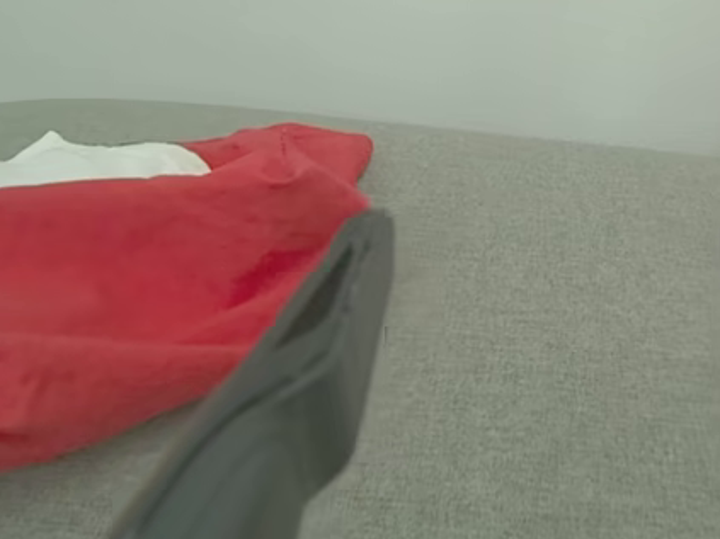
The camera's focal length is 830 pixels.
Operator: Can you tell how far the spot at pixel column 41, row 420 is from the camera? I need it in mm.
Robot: 225 mm.
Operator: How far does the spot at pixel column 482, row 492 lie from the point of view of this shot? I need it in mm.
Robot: 236 mm.
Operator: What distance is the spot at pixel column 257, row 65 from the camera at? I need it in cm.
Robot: 63.8 cm.
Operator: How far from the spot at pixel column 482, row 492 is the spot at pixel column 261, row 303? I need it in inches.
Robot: 3.5 in.
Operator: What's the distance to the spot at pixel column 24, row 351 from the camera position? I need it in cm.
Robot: 22.3 cm.
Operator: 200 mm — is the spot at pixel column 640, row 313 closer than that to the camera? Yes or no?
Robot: No.
